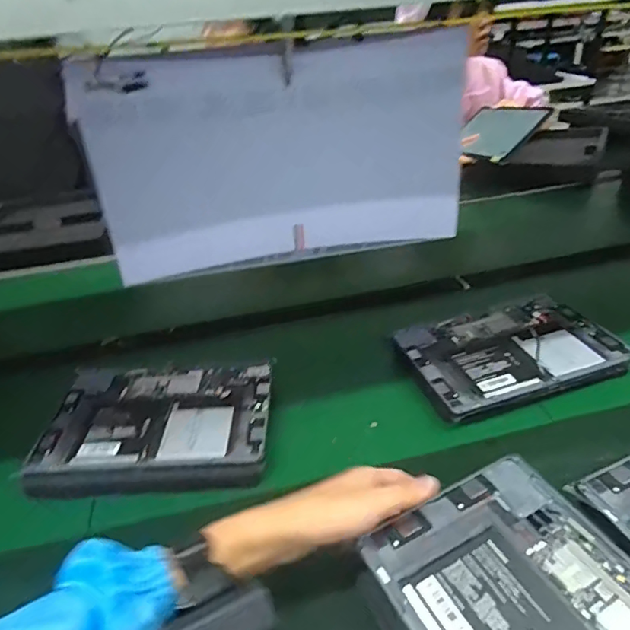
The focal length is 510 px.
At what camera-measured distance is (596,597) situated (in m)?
0.355

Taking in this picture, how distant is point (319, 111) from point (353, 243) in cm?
19.4

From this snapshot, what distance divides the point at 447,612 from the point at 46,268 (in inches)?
38.12

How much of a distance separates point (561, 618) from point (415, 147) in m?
0.577

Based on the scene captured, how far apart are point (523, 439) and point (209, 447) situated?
342 mm

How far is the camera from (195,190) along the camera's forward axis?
0.664 meters

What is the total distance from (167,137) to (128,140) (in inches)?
1.79

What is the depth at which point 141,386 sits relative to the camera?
25.00 inches

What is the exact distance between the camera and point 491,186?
1.291 meters

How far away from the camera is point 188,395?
0.615 meters

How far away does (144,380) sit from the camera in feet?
2.111

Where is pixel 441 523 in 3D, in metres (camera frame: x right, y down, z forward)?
(0.100, 0.166, 0.405)

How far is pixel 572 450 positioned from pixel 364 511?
0.288 meters

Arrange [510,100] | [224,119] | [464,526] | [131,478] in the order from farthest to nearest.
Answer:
[510,100]
[224,119]
[131,478]
[464,526]

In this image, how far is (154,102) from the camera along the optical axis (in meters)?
0.583

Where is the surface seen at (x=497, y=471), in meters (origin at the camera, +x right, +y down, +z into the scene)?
(0.158, 0.135, 0.441)

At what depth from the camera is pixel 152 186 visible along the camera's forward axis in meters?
0.642

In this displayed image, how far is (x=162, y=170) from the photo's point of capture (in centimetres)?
63.2

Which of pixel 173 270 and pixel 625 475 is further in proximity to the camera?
pixel 173 270

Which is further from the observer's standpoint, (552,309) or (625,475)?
(552,309)

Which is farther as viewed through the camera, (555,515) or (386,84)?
(386,84)

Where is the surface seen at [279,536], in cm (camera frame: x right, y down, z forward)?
(-2.5, 15.6, 36.1)

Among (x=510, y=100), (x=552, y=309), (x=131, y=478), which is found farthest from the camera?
(x=510, y=100)
